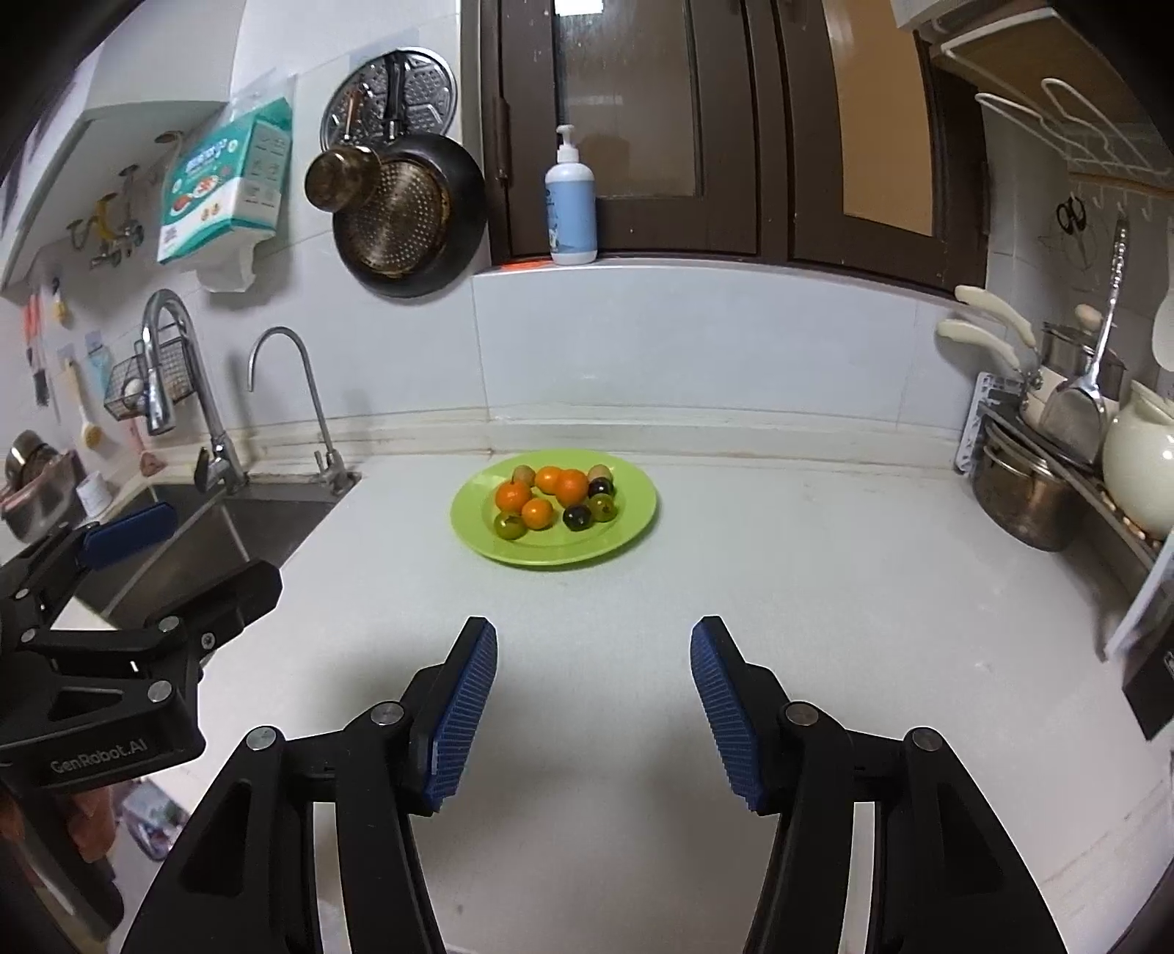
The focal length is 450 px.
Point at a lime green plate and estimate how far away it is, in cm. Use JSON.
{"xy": [544, 548], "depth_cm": 42.5}
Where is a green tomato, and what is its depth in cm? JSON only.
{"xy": [507, 525], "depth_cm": 43.2}
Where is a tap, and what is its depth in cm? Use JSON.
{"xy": [218, 465], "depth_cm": 56.9}
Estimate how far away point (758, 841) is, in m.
0.19
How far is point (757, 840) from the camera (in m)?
0.20
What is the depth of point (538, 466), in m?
0.55
